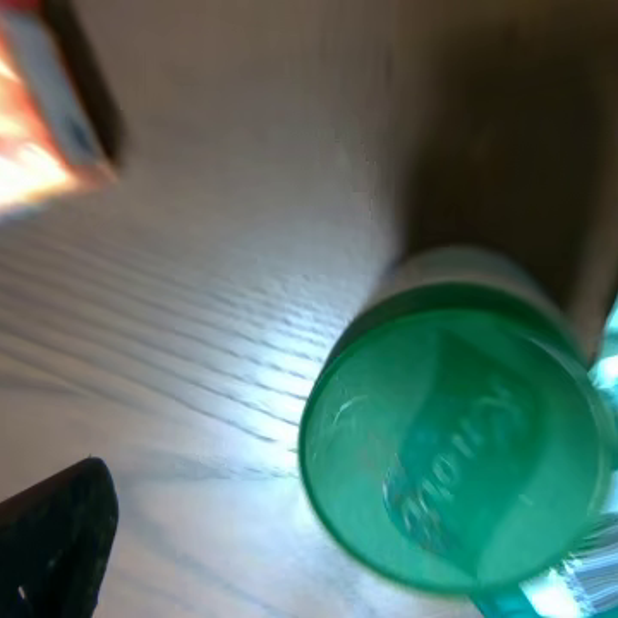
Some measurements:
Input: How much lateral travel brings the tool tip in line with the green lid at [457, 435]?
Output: 0.014 m to the right
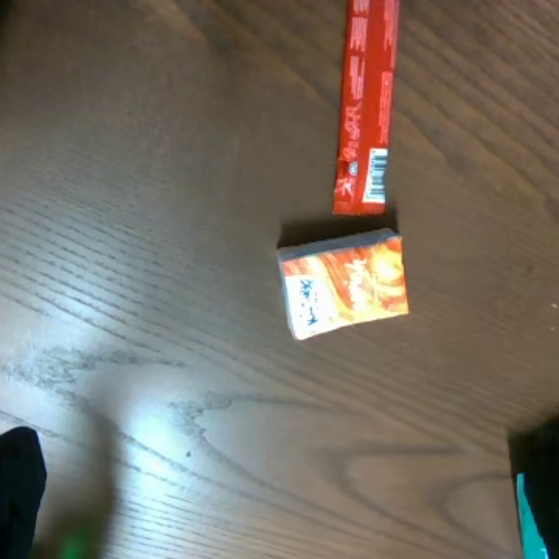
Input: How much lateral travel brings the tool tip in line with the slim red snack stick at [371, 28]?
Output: 0.051 m to the right
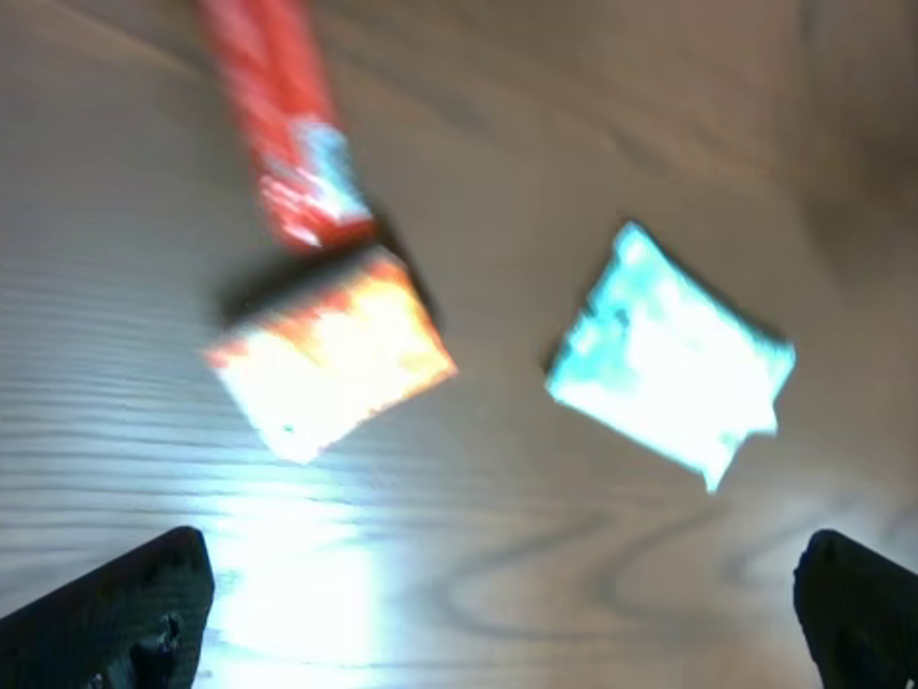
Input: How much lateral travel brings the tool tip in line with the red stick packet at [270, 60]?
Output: 0.078 m to the left
